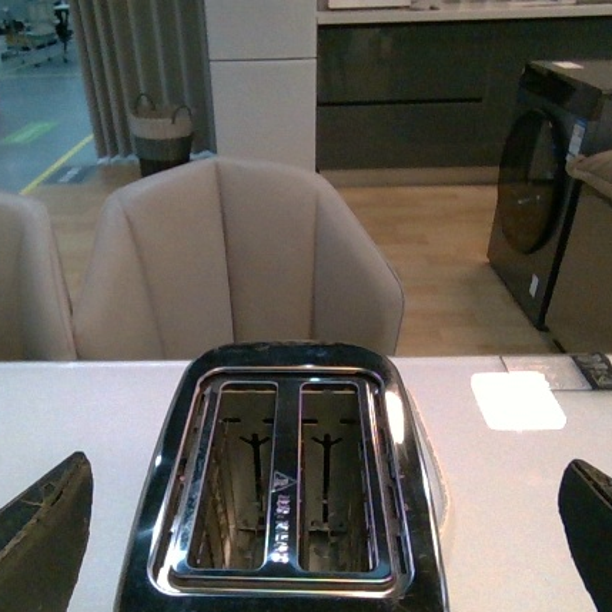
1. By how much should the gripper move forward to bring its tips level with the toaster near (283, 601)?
around 79 mm
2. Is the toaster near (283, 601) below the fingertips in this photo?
yes
